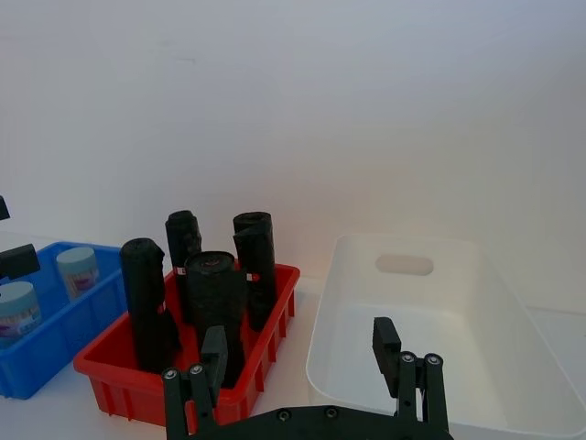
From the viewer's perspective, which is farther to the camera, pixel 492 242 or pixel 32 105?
pixel 32 105

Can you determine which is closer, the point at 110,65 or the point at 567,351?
the point at 567,351

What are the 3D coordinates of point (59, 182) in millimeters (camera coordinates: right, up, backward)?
(-460, 74, -707)

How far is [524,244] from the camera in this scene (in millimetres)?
506

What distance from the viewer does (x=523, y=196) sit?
0.483 meters

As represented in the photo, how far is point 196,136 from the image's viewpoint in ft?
1.928

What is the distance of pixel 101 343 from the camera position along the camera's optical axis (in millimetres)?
376

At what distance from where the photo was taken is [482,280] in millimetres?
448

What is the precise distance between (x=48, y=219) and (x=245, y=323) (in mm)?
535

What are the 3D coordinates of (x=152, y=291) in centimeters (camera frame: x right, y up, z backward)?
(-14.6, -7.4, -37.6)

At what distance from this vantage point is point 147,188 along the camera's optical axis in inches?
25.68

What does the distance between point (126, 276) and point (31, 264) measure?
0.437 feet

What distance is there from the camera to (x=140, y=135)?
61.6 centimetres

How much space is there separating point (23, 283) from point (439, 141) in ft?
1.905

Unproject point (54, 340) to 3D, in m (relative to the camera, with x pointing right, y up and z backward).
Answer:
(-0.275, -0.139, -0.414)

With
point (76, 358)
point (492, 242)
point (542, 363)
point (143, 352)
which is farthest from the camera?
point (492, 242)

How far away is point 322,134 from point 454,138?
0.180 metres

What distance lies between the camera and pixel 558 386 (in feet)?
0.915

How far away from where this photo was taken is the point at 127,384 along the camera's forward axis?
0.328 meters

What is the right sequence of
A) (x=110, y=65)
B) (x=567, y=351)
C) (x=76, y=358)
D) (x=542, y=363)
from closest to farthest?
(x=542, y=363) < (x=76, y=358) < (x=567, y=351) < (x=110, y=65)

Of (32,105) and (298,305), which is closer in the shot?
(298,305)

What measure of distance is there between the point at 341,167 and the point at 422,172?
116 millimetres

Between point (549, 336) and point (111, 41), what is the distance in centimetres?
77.5
